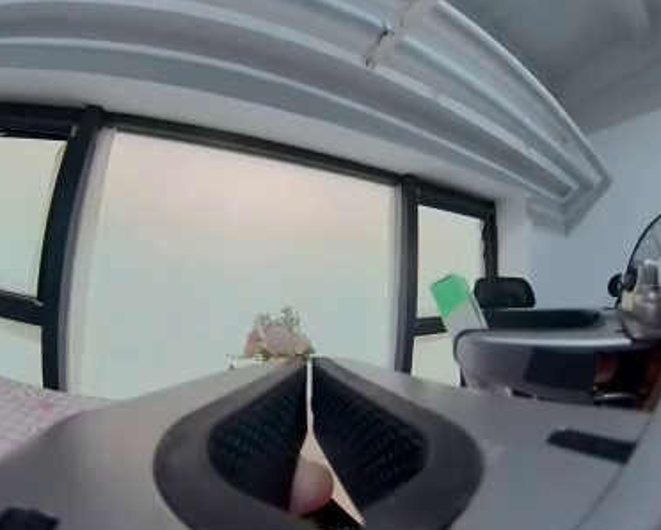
What's the distance from my viewpoint to the spot at pixel 276,75? A rough figure will do.
Answer:
0.90 m or so.
Depth-wise, which is further back, the spot at pixel 539,86 or the spot at pixel 427,299?
Answer:
I think the spot at pixel 427,299.
Estimate, in the real 3D scene, the distance from the spot at pixel 276,75 to the spot at pixel 532,137. A rough figure will do.
Answer:
Just about 1.52 m.
Compute the norm of the vector from the spot at pixel 159,344 to the spot at pixel 539,86. A rough figure will do.
Answer:
Around 2.09 m.
